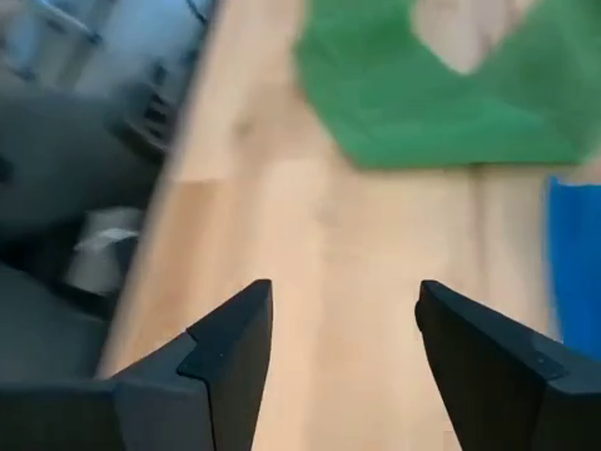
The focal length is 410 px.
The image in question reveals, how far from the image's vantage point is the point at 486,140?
9.62 inches

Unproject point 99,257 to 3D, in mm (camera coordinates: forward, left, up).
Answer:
(313, 154, -25)

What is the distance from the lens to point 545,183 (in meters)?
0.231

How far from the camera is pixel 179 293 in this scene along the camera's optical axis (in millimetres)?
277

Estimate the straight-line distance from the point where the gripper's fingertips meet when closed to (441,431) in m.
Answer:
0.130

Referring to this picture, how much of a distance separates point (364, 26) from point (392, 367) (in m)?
0.262

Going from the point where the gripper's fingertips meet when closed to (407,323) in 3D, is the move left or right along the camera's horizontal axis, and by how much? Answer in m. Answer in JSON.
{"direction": "right", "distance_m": 0.046}

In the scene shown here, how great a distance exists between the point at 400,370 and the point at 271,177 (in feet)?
0.522

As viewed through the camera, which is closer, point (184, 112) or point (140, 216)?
point (140, 216)

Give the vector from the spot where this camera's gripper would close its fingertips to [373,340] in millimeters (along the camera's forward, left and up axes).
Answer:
(114, -27, -45)

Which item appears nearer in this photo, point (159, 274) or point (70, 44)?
point (159, 274)

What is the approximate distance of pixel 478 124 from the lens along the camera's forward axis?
0.249 meters

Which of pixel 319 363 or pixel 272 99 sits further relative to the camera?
pixel 272 99

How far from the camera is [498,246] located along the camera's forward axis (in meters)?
0.224

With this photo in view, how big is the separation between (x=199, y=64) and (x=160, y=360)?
1.223 ft

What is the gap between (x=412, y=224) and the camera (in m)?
0.246

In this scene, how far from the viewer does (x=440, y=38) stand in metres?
0.308

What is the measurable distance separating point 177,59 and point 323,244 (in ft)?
0.829

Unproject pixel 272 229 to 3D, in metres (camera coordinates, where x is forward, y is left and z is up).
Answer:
(0.277, 0.019, -0.003)

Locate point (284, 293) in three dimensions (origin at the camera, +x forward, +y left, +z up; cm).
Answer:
(25.3, 1.0, -4.3)

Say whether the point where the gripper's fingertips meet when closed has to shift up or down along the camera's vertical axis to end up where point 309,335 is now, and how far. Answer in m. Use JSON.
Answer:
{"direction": "down", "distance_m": 0.045}

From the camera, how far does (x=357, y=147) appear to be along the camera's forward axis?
0.925 ft

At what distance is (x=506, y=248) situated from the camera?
22.2 centimetres

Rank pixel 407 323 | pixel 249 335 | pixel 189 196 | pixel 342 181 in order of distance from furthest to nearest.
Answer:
pixel 189 196 → pixel 342 181 → pixel 407 323 → pixel 249 335

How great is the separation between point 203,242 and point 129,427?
0.844 feet

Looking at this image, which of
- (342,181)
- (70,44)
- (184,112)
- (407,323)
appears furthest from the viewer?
(70,44)

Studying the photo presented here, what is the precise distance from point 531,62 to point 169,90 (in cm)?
28.4
